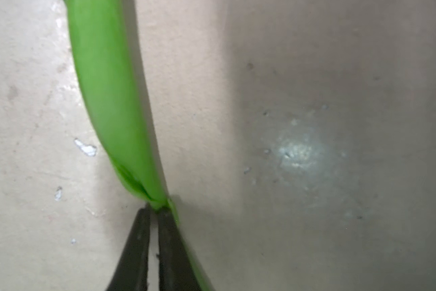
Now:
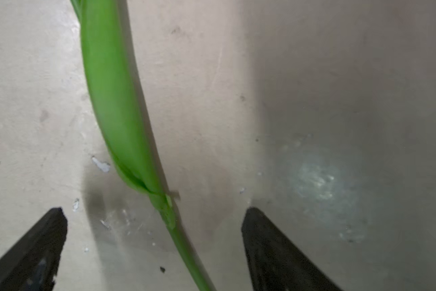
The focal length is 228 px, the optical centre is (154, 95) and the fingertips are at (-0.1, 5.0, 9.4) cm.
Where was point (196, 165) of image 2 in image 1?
[196, 144]
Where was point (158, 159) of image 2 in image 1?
[156, 147]
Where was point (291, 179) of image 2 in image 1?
[300, 156]
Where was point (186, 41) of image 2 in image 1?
out of view
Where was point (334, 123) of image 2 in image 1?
[354, 90]
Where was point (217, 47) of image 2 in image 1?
[222, 4]
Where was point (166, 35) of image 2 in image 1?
out of view
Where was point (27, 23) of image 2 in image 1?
out of view
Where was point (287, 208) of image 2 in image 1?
[294, 187]
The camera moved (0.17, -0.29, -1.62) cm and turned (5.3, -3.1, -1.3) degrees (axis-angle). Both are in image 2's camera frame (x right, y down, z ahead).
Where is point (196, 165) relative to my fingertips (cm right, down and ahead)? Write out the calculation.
Same point in image 1: (196, 144)
Lens distortion: small
Without the rotation = (196, 144) rotated by (-5.3, 3.1, 1.3) degrees = (209, 168)
Shift in x = 209 - 196 = 13 px
Pixels from centre = 209 - 154 = 55 px
Depth = (focal length · move right - pixels from centre · move ahead) / shift = (228 · 0.17 - 55 · (-1.62)) / 13 = (38.76 - (-89.1)) / 13 = 127.86 / 13 = 9.8 cm
Right of the camera = (x - centre x) · depth / focal length = (196 - 154) · 9.8 / 228 = 1.8 cm
Down from the camera = (y - centre y) · depth / focal length = (165 - 95) · 9.8 / 228 = 3.0 cm
Offset = (right, down, depth) - fingertips = (1.8, 3.0, 9.8) - (-0.1, 5.0, 9.4) = (1.9, -2.0, 0.4) cm
Would the fingertips close on that exact spot? maybe
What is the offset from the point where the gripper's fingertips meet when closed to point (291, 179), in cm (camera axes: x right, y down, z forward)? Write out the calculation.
Same point in image 1: (300, 156)
Lens distortion: small
Without the rotation = (300, 156) rotated by (-5.3, 3.1, 1.3) degrees = (321, 186)
Shift in x = 321 - 291 = 30 px
Pixels from centre = 321 - 154 = 167 px
Depth = (focal length · move right - pixels from centre · move ahead) / shift = (228 · 0.17 - 167 · (-1.62)) / 30 = (38.76 - (-270.54)) / 30 = 309.3 / 30 = 10.3 cm
Right of the camera ≈ 6.2 cm
Down from the camera ≈ 3.6 cm
Offset = (right, down, depth) - fingertips = (6.2, 3.6, 10.3) - (-0.1, 5.0, 9.4) = (6.3, -1.4, 0.9) cm
Would the fingertips close on that exact spot? no
